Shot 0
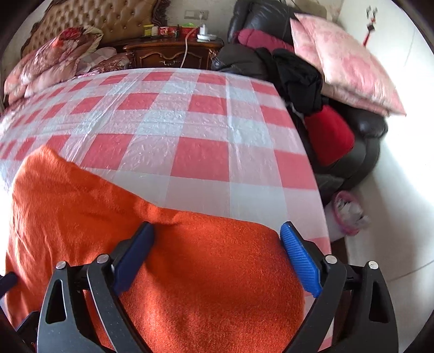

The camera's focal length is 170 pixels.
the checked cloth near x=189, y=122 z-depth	20.8 cm
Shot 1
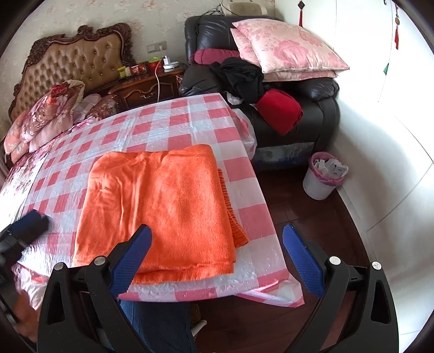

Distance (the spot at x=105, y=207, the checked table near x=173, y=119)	31.2 cm
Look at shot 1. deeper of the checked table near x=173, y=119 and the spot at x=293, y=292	the checked table near x=173, y=119
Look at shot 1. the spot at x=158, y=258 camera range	19.5 cm
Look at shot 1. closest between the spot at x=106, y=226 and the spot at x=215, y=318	the spot at x=106, y=226
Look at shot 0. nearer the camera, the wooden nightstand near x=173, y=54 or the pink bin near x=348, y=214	the pink bin
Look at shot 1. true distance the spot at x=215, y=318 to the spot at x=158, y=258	66.3 cm
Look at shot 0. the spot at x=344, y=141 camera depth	43.2 cm
